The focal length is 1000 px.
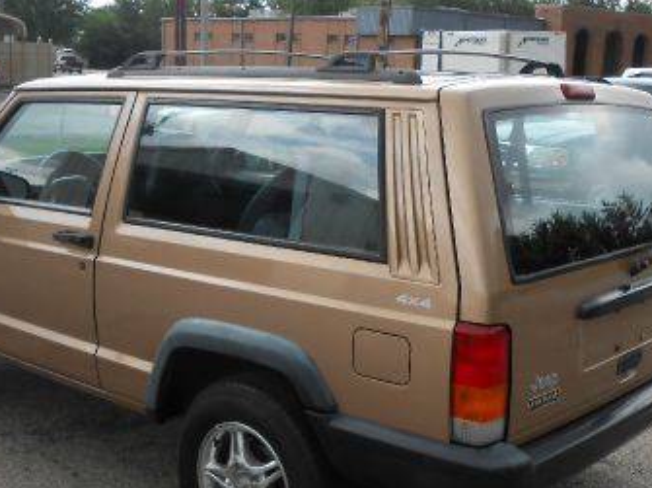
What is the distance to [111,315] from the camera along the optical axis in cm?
383

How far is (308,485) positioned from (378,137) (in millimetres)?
1131

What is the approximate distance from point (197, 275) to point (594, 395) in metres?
1.43

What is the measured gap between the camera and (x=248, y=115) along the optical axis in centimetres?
355

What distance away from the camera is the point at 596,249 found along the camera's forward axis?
340cm

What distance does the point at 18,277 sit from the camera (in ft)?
14.0

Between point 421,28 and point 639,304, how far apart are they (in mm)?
53978

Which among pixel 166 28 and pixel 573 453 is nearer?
pixel 573 453

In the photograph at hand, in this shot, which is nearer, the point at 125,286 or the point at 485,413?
the point at 485,413

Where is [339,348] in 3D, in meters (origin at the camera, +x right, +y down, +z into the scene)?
(0.04, 0.32, 3.08)

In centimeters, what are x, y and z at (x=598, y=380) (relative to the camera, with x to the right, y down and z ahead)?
(93, 46, 337)

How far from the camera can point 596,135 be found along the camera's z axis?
3.66 meters

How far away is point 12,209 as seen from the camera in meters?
4.34

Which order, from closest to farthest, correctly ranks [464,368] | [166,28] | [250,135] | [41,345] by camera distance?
1. [464,368]
2. [250,135]
3. [41,345]
4. [166,28]

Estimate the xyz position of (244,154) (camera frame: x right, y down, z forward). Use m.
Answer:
(-0.29, -0.32, 3.54)

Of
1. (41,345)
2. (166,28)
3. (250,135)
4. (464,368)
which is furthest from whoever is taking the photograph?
(166,28)

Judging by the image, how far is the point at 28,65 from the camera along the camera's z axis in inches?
1735

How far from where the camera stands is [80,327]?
4.00 m

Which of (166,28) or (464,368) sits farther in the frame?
(166,28)

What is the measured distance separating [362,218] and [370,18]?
56.8 metres

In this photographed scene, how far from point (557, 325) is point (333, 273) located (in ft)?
2.38

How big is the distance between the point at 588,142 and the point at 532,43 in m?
30.3

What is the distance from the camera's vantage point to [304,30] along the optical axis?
69.3 m
